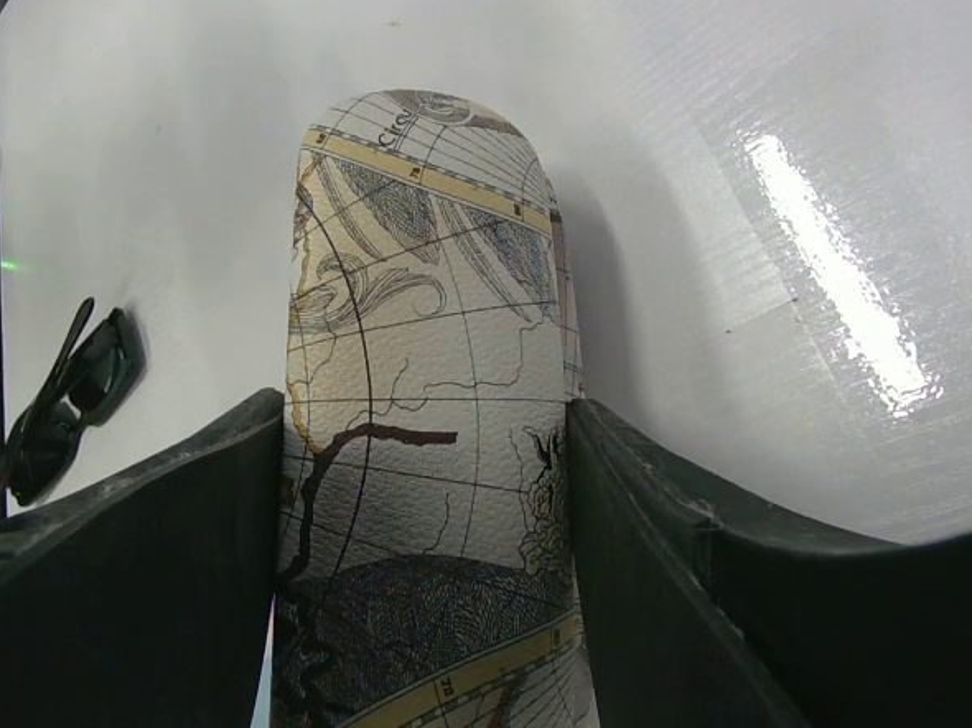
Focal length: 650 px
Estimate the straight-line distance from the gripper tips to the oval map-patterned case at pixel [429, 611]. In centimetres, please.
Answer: 5 cm.
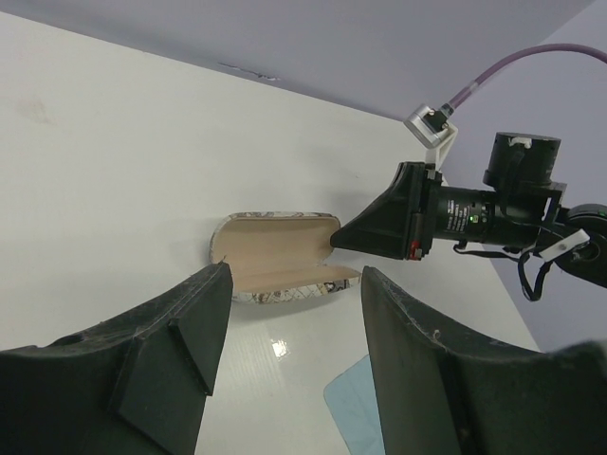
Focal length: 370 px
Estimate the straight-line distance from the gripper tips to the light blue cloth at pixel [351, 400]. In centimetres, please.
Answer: 27 cm.
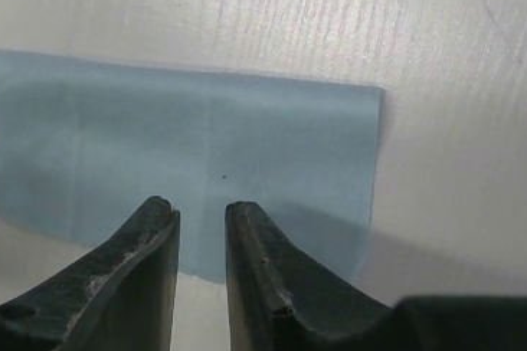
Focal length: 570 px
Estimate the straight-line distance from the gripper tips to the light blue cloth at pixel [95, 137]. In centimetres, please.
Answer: 6 cm.
